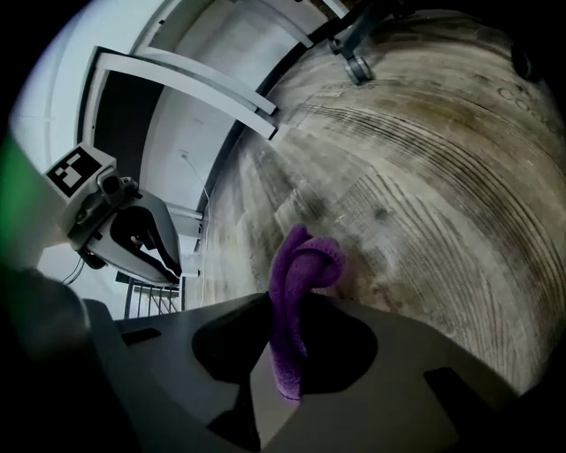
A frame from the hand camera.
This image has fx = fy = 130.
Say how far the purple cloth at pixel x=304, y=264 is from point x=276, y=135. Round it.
Approximately 0.49 m.

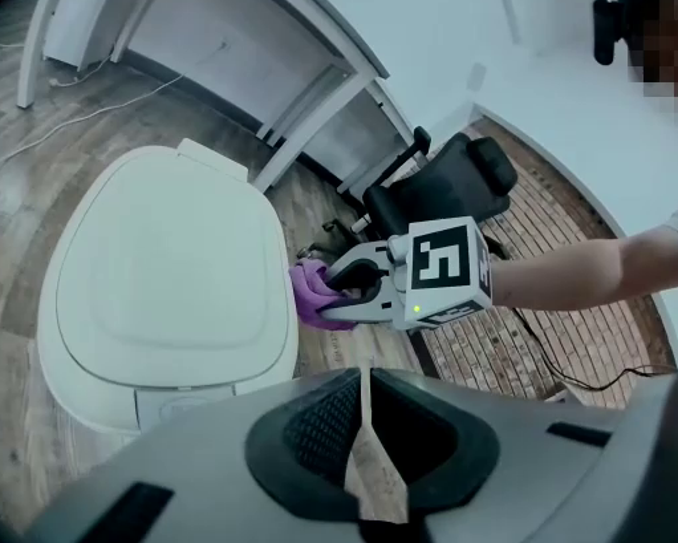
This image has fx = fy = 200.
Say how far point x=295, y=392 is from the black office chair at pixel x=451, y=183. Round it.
Approximately 1.17 m.

